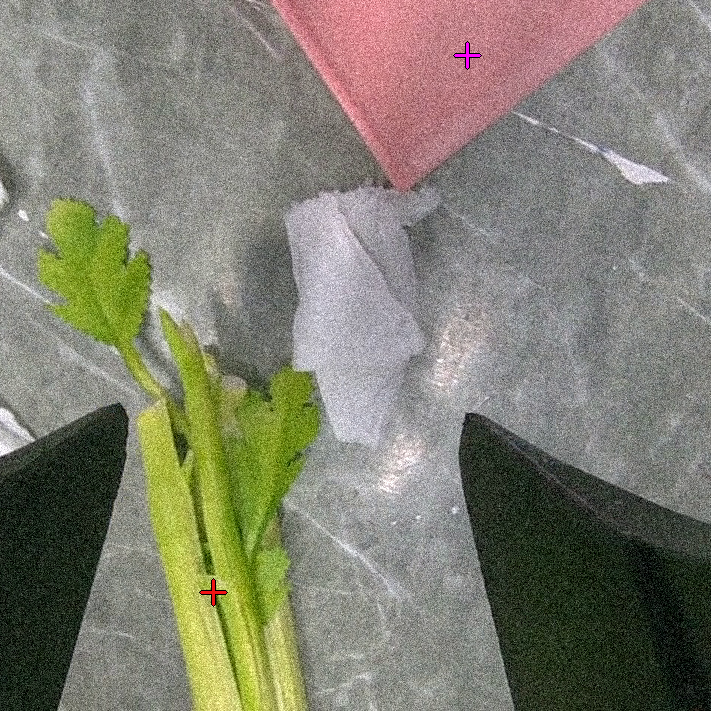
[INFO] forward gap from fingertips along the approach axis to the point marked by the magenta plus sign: 0.13 m
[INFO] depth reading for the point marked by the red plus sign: 0.22 m
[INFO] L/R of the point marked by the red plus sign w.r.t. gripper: left
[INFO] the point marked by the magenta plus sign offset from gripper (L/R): right 0.06 m
